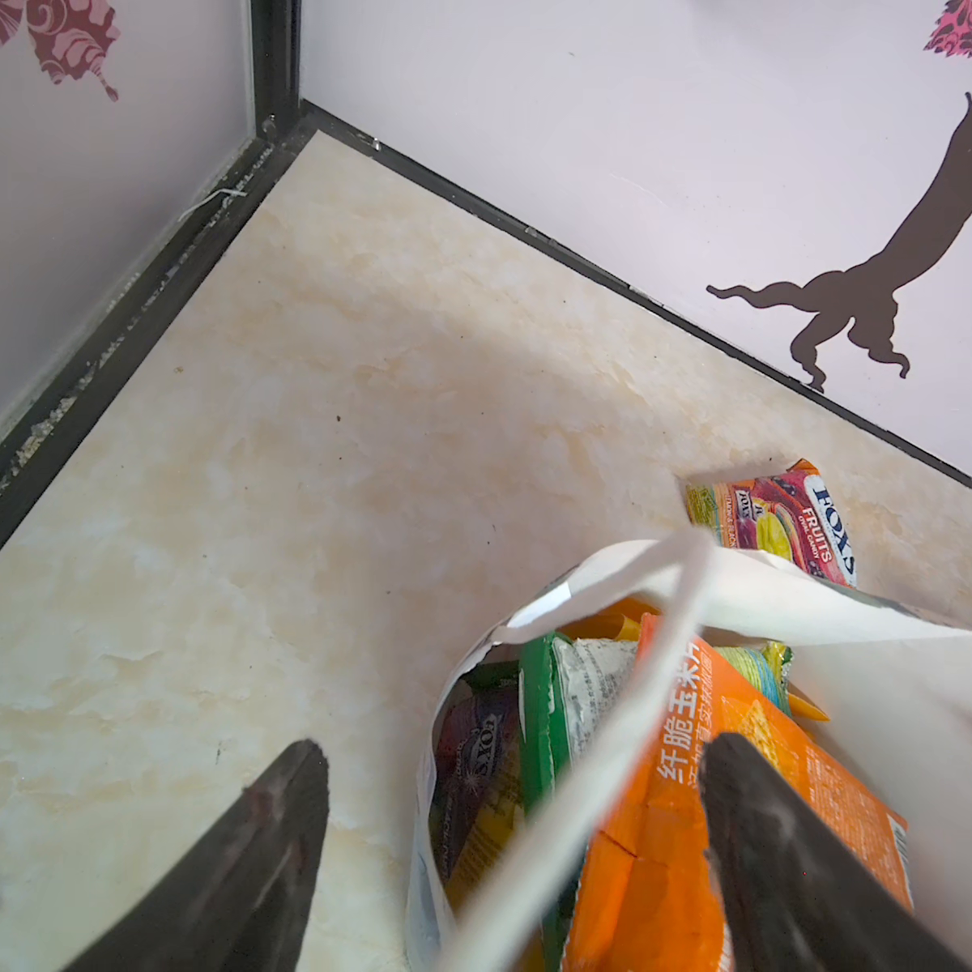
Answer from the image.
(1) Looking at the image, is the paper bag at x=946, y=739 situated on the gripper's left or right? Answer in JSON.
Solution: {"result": "right"}
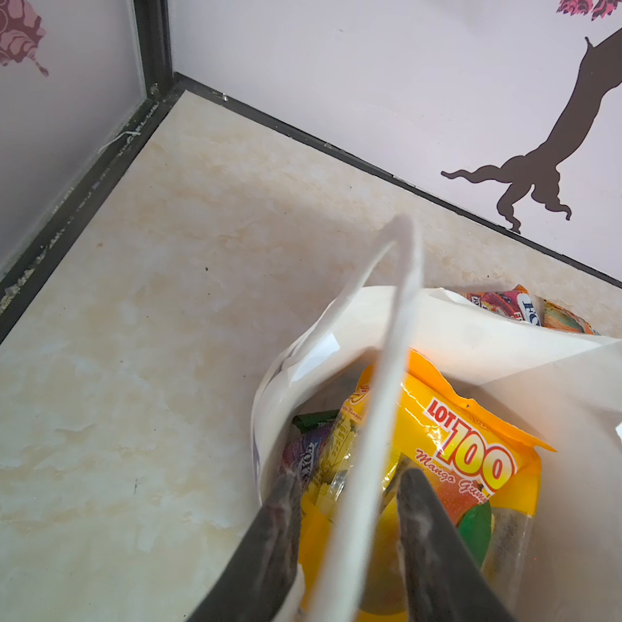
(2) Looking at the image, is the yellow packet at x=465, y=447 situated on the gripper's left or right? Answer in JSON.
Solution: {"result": "right"}
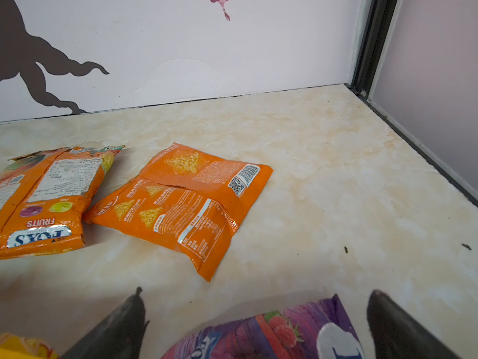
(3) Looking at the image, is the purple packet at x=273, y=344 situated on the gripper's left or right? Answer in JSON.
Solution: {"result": "right"}
